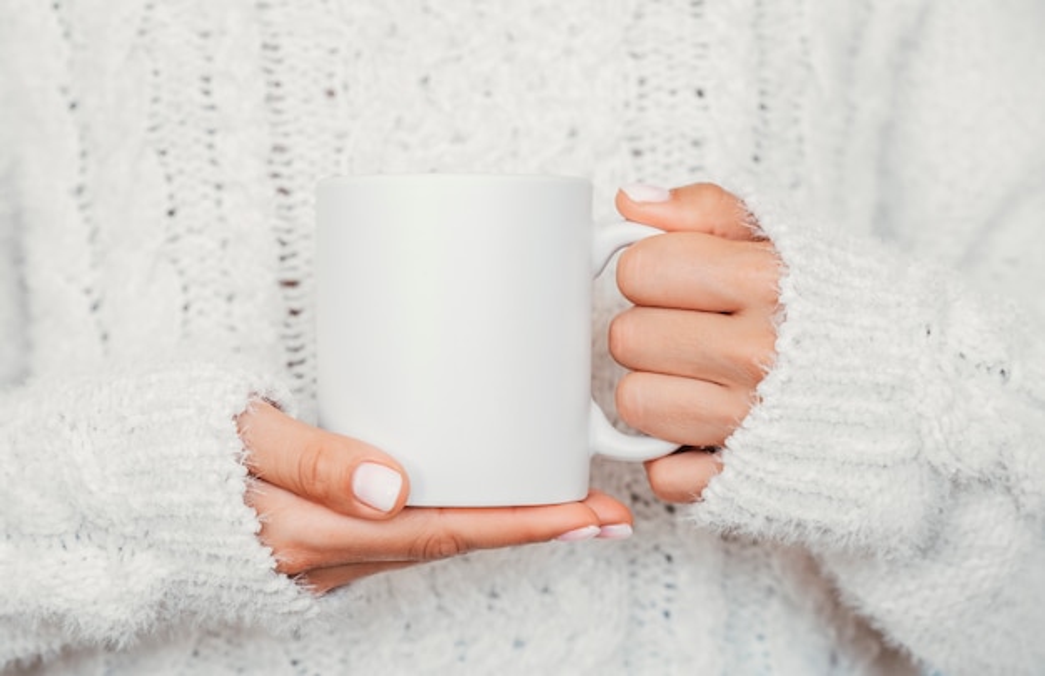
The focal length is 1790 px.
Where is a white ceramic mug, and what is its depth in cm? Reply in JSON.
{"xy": [466, 331], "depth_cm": 52.0}
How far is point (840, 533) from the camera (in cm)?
57.3
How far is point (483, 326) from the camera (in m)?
0.52
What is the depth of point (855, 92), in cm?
70.2
